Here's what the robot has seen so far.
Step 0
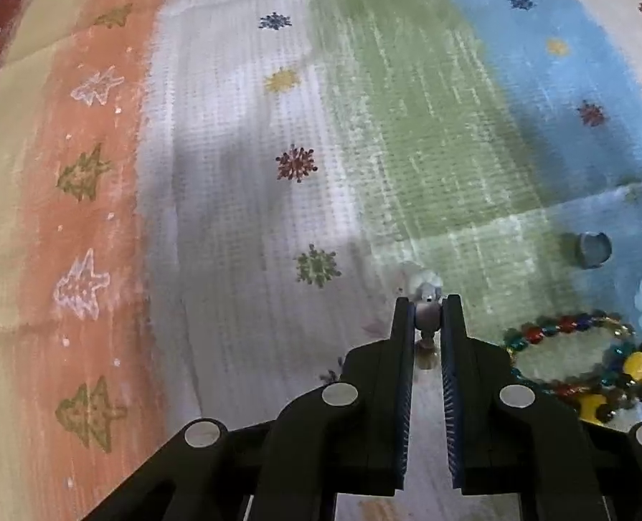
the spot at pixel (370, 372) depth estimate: 9.4 cm
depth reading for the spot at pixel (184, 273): 21.5 cm
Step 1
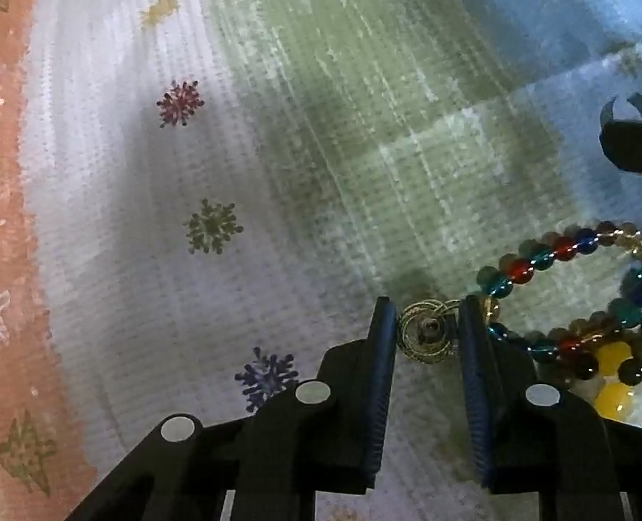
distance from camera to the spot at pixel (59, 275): 16.6 cm
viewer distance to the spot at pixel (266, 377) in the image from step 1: 14.6 cm
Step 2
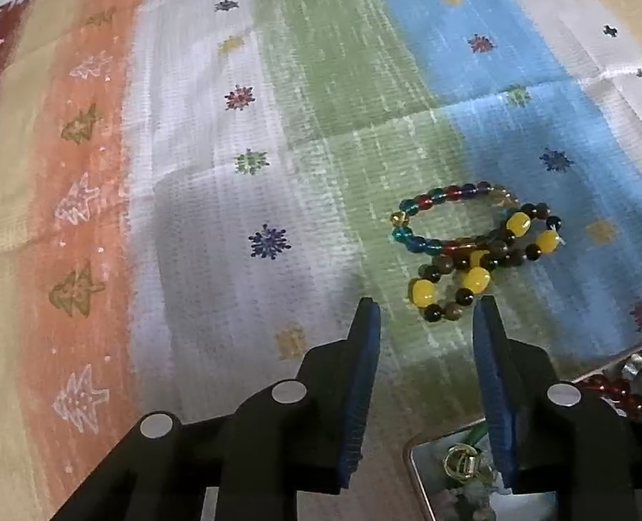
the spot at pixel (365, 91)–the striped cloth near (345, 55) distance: 4.2 cm
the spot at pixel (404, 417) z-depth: 20.7 cm
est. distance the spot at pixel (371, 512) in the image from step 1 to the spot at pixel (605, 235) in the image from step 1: 13.0 cm
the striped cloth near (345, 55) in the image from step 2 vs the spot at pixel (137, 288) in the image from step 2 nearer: the spot at pixel (137, 288) in the image from step 2
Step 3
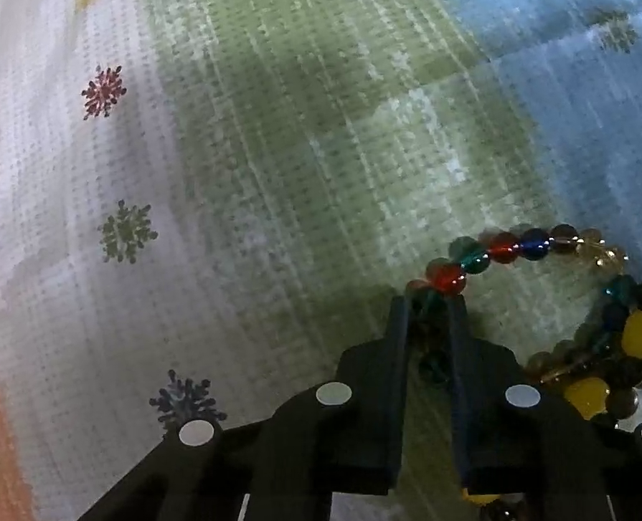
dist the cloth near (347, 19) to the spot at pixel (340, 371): 11.5 cm
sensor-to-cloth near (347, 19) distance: 13.7 cm
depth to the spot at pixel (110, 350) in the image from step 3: 13.1 cm
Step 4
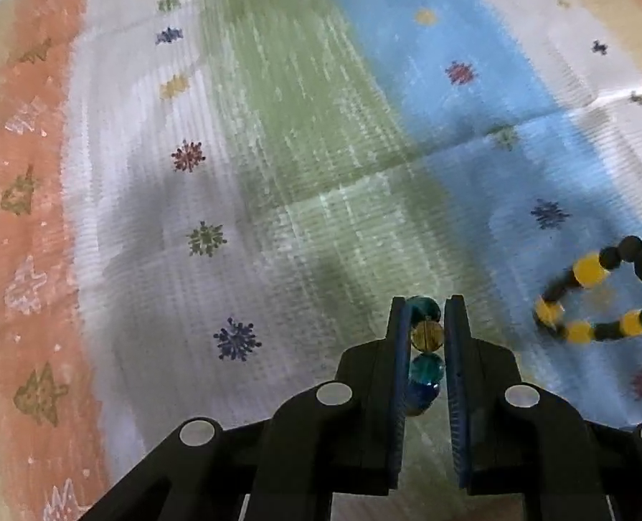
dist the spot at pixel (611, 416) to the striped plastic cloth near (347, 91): 25.5 cm
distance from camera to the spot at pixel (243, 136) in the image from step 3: 13.6 cm
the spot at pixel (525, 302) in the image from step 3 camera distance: 11.8 cm
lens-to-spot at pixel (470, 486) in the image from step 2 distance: 17.9 cm
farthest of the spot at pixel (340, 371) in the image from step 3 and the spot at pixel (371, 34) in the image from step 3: the spot at pixel (371, 34) in the image from step 3
